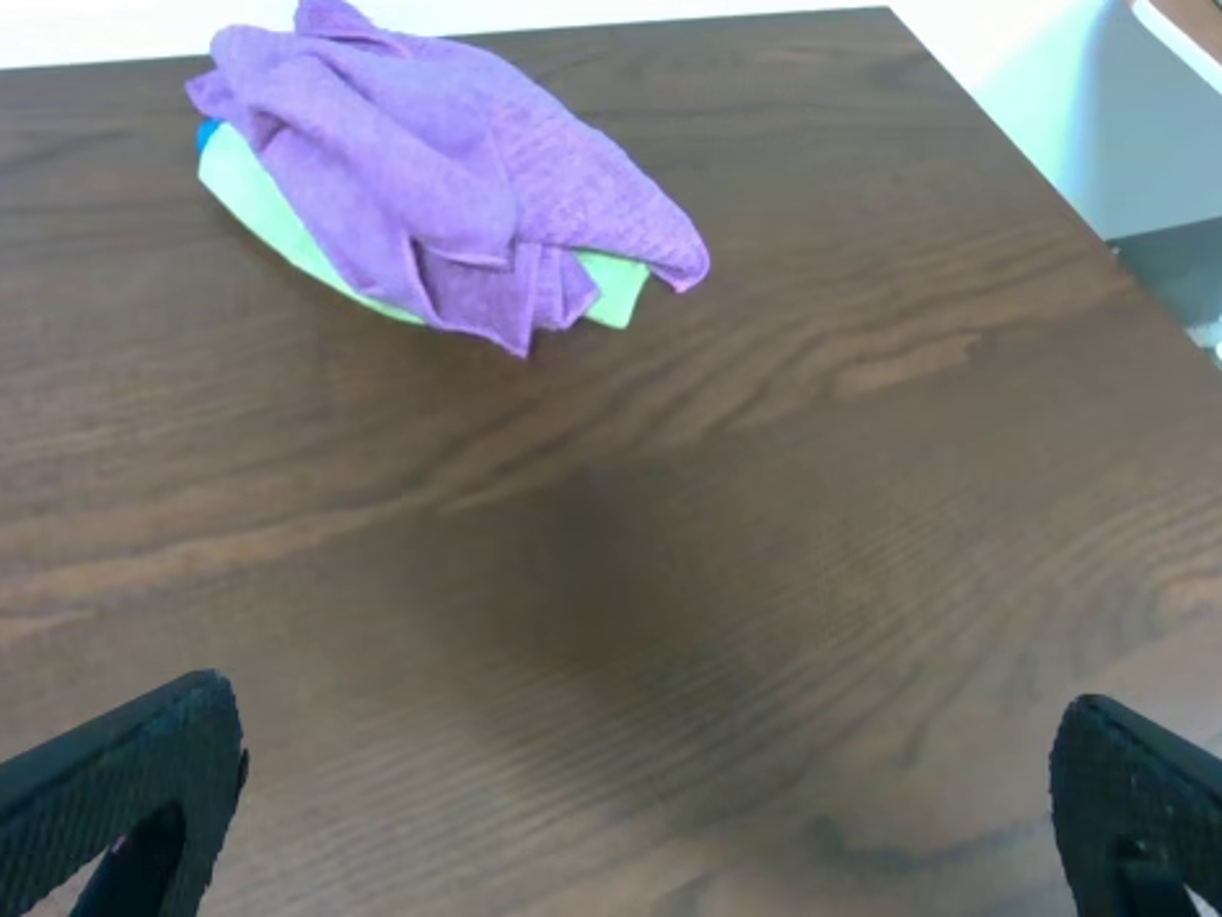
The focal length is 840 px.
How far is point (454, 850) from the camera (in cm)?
30.8
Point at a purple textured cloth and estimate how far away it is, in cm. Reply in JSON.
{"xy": [438, 167], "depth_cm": 36.9}
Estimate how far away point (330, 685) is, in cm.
33.0
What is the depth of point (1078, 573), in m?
0.432
